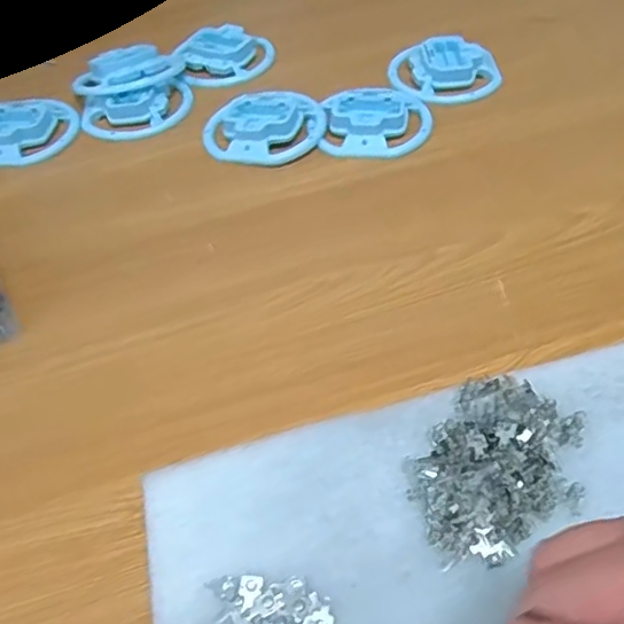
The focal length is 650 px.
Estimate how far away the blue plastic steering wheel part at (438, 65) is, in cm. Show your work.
Edges: (387, 73), (501, 73)
Real size ~ 10.4 cm
Apparent size = 501 - 387 = 114 px
Distance from the camera = focal length * real size / apparent size = 650 * 10.4 / 114 = 59.3 cm
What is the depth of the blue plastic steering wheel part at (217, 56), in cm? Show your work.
Edges: (184, 76), (274, 46)
Real size ~ 9.3 cm
Apparent size = sqrt((274 - 184)**2 + (76 - 46)**2) = 95 px
Distance from the camera = focal length * real size / apparent size = 650 * 9.3 / 95 = 63.6 cm
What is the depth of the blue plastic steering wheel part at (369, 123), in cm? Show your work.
Edges: (327, 121), (433, 123)
Real size ~ 8.9 cm
Apparent size = sqrt((433 - 327)**2 + (123 - 121)**2) = 106 px
Distance from the camera = focal length * real size / apparent size = 650 * 8.9 / 106 = 54.6 cm
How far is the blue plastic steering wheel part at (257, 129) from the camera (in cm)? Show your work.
Edges: (203, 129), (326, 129)
Real size ~ 10.3 cm
Apparent size = 326 - 203 = 123 px
Distance from the camera = focal length * real size / apparent size = 650 * 10.3 / 123 = 54.4 cm
